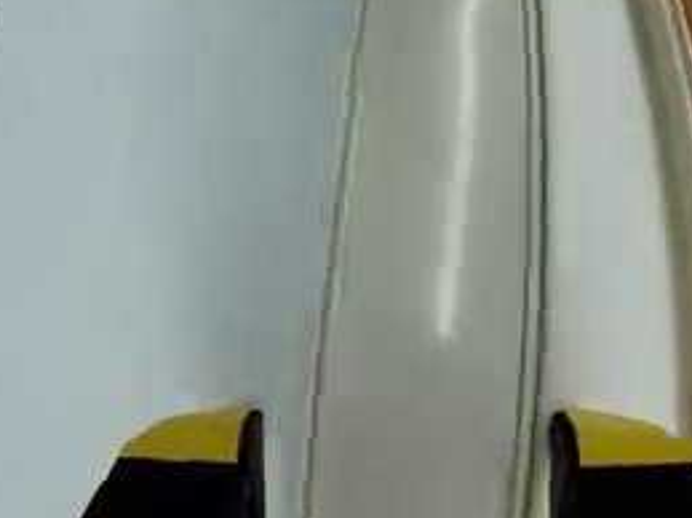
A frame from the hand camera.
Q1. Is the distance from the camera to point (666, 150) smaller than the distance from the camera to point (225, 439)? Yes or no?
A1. No

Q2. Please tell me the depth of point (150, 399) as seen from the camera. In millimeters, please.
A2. 138 mm

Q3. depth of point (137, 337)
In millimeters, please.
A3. 142 mm

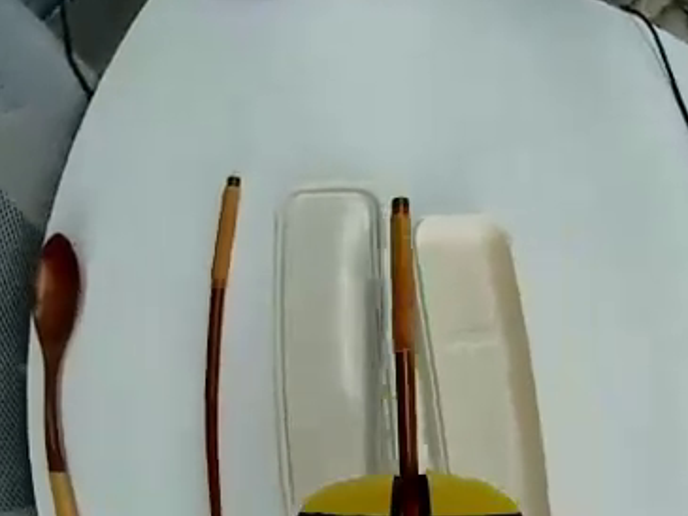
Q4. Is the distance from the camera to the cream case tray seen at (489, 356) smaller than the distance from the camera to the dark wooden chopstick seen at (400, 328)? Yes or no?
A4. No

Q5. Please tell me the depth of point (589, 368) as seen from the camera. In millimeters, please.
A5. 196 mm

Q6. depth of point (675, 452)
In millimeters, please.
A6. 175 mm

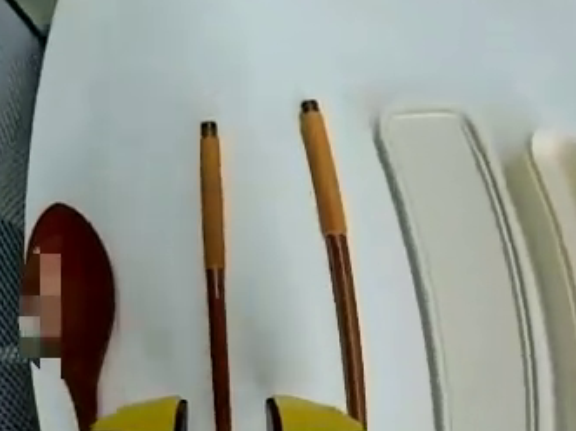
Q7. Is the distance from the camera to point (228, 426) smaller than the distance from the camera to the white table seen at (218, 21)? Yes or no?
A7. Yes

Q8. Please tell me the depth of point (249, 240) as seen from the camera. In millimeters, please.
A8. 142 mm

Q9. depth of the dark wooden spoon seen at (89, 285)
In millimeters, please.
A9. 118 mm

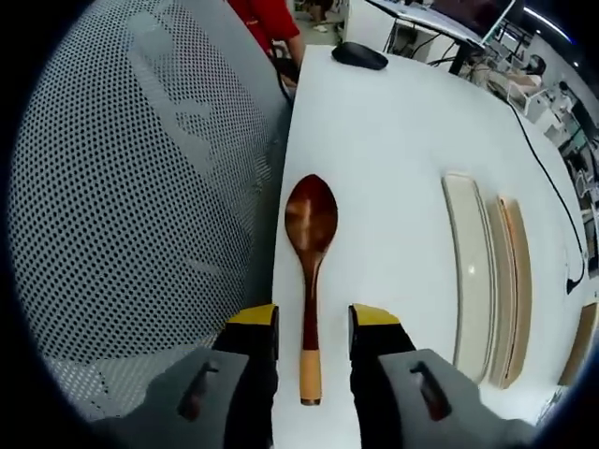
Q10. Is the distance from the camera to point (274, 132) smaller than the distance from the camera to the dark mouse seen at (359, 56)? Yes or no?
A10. Yes

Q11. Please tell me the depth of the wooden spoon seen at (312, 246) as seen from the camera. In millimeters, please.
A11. 144 mm

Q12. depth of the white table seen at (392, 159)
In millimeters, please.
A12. 184 mm

